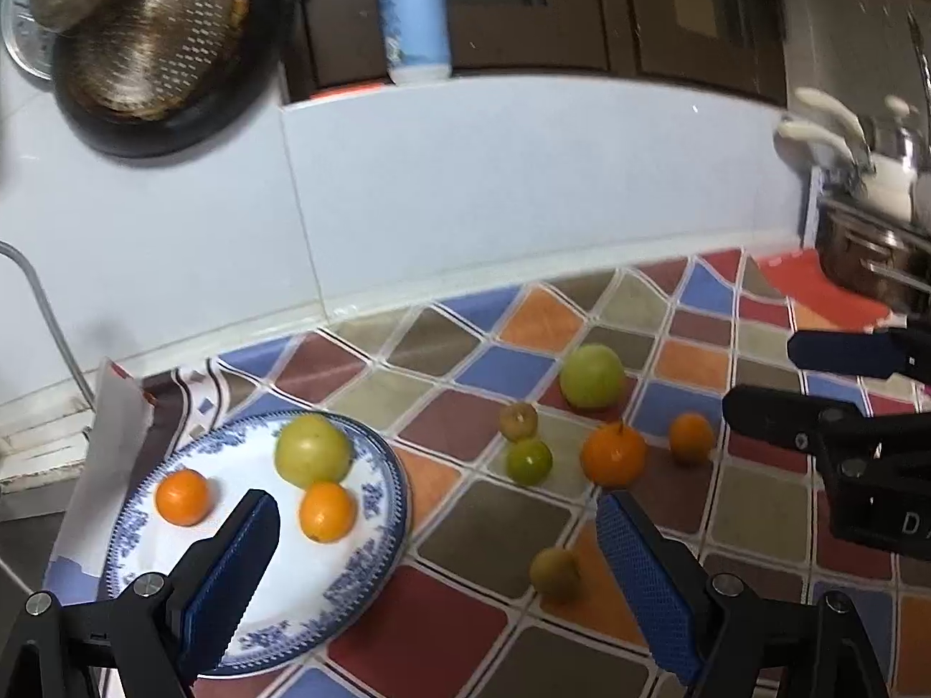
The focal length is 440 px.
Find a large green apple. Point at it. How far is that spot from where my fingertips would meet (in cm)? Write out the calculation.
Where the fingertips would meet: pixel (436, 489), depth ≈ 13.1 cm
Large green apple: pixel (592, 376), depth ≈ 30.5 cm
Forward = object depth − fingertip depth = 30.5 − 13.1 = 17.4 cm
Right of the fingertips ≈ 11.2 cm
Down from the fingertips ≈ -3.4 cm
Distance = √(forward² + right² + down²) = √(17.4² + 11.2² + (-3.4)²) = 21.0 cm
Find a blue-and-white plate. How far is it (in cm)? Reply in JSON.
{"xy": [364, 555], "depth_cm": 22.8}
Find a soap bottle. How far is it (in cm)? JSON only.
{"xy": [412, 10], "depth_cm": 29.2}
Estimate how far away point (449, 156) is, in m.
0.37
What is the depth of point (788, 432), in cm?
10.1
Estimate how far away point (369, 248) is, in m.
0.40
